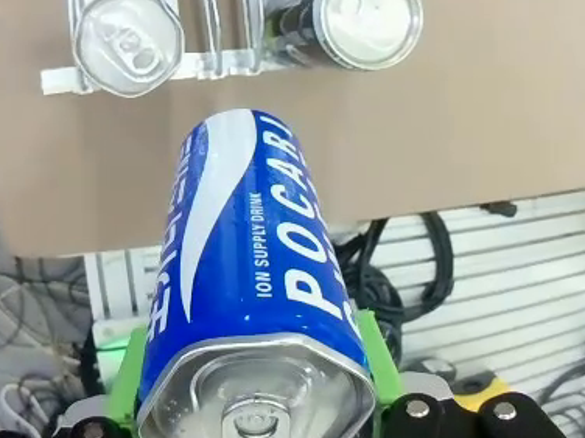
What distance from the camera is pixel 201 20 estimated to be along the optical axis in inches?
14.87

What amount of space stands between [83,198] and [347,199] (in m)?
0.20

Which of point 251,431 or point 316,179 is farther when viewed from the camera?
point 316,179

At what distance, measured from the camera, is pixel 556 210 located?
2.236 feet

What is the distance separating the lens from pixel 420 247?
64.3 centimetres

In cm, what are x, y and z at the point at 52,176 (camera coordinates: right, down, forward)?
(-17.5, -3.0, 38.3)

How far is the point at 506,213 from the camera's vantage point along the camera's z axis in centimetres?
63.7

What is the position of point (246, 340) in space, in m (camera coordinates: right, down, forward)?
(-0.009, 0.024, 0.108)

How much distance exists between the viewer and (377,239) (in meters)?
0.57

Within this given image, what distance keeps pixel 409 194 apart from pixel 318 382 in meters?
0.36

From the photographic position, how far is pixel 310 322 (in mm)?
114

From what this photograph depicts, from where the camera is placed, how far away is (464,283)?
26.46 inches

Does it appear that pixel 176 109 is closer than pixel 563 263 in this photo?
Yes

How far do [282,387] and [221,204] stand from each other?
0.185ft

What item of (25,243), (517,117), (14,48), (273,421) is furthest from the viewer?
(517,117)

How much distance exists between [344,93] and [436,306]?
1.078 feet

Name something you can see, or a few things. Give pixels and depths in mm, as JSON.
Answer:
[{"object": "table", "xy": [511, 72], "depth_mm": 455}, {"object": "Pocari can", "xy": [246, 243], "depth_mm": 134}]

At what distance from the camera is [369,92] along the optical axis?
427mm
